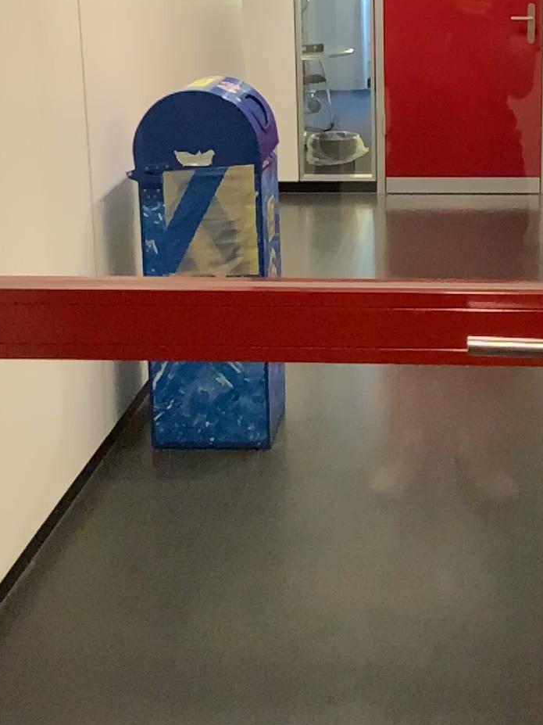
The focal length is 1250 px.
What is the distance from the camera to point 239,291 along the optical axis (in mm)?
1519

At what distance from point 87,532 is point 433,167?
4.30 feet

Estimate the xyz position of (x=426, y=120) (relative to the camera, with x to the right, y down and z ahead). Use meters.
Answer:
(0.40, -0.62, 3.16)

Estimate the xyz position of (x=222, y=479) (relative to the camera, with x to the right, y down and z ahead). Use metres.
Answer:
(-0.14, 0.33, 3.68)

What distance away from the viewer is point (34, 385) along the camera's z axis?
10.7ft

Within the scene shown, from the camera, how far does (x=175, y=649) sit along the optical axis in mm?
2827

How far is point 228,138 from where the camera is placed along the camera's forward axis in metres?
3.58

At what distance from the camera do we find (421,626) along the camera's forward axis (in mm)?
2870

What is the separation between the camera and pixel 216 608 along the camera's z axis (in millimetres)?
2984

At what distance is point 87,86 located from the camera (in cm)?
356

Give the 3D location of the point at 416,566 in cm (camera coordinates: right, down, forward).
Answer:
(36, 50, 313)

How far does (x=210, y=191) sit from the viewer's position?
3.64 m

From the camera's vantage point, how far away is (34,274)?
305 centimetres
